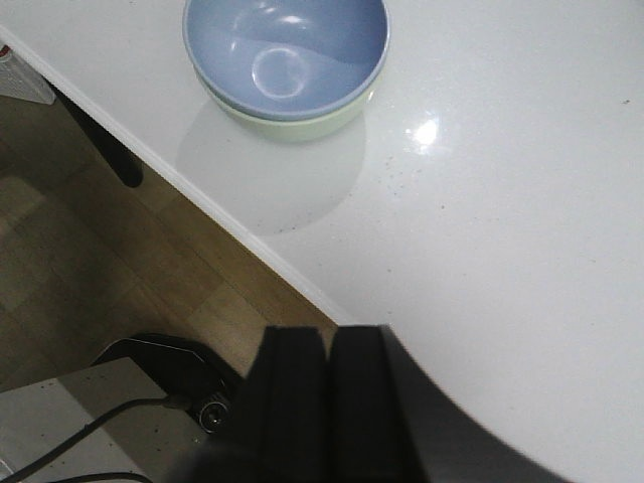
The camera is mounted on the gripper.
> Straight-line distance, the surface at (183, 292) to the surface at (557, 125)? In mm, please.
937
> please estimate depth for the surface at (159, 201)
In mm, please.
1229
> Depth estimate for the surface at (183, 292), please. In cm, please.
114.3
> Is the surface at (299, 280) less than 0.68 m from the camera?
yes
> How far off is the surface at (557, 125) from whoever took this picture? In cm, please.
37.8
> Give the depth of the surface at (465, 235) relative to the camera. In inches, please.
13.7
